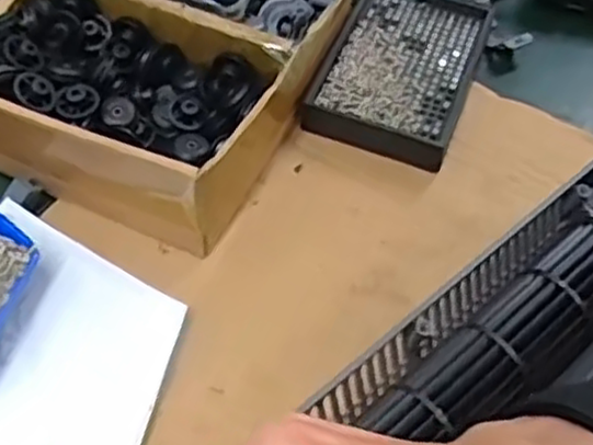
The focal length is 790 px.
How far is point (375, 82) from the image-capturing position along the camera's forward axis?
0.49 meters

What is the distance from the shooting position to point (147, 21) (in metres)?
0.45

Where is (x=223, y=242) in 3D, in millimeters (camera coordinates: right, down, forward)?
(-40, 10, 431)

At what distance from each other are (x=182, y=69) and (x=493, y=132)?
0.20 m

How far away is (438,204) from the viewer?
0.46 meters

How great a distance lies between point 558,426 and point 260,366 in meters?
0.17

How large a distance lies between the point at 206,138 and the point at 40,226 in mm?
100

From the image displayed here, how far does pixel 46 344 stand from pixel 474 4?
347 millimetres

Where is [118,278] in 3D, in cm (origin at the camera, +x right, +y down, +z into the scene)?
(-9.1, 2.8, 41.2)

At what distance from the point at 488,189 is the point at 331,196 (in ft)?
0.31

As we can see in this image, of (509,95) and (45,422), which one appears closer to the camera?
(45,422)

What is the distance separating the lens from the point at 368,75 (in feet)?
1.61

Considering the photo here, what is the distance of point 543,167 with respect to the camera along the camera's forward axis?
0.48 m

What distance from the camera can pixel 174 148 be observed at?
43.0 centimetres

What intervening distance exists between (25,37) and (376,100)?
0.21 metres

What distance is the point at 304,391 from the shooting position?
388 mm

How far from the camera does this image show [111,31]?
1.496 feet

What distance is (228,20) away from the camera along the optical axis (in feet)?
1.41

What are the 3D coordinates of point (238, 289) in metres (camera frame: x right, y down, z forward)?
(-0.030, 0.035, 0.418)
